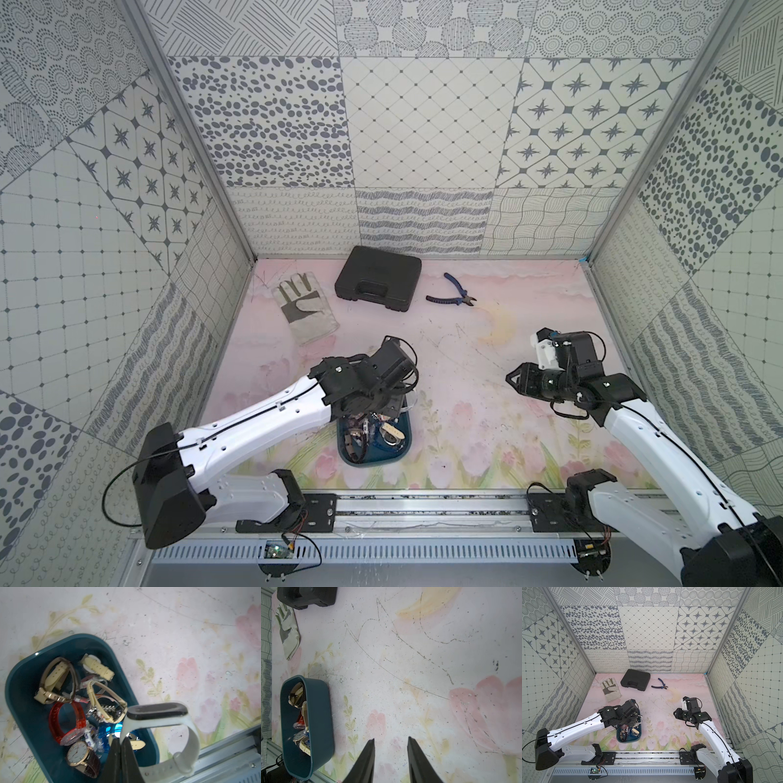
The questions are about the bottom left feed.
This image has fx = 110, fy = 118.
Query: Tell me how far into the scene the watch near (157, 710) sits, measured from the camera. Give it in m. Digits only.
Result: 0.086
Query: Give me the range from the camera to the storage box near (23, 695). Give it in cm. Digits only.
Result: 15.7
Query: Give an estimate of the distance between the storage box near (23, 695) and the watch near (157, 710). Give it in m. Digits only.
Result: 0.201
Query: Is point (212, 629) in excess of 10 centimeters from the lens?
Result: yes
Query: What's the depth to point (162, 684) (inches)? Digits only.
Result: 9.8
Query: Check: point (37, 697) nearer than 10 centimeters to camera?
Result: no
